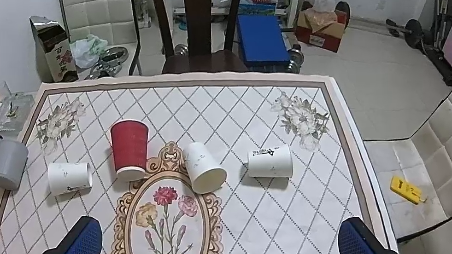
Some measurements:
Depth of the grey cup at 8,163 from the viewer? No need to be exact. Approximately 538 mm
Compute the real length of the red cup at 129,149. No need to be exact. Approximately 134 mm
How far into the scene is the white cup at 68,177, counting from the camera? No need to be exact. Approximately 536 mm
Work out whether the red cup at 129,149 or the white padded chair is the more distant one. The white padded chair
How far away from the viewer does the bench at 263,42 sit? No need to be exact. Approximately 1816 mm
